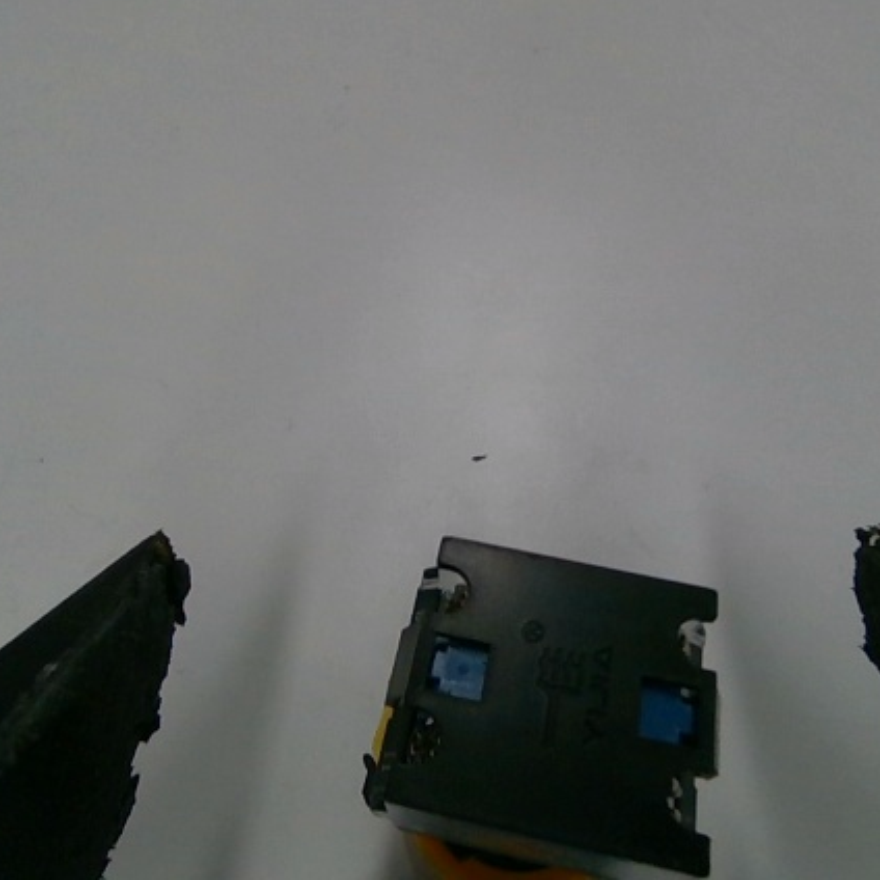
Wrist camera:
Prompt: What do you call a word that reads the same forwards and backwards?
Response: A palindrome

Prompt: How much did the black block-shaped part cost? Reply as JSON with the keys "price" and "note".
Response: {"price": null, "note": "The photo doesn't show what the part cost."}

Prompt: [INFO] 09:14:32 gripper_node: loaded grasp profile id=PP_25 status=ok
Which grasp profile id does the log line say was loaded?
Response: PP_25

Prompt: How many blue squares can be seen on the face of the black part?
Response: Two blue squares

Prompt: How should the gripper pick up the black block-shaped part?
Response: Center the jaws around its opposite sides and close them gently so the plastic casing isn't damaged.

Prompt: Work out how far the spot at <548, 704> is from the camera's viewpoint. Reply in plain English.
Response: Maybe 8.8 centimetres.

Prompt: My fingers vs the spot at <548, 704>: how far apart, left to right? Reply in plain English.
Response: About 0.3 centimetres to the right.

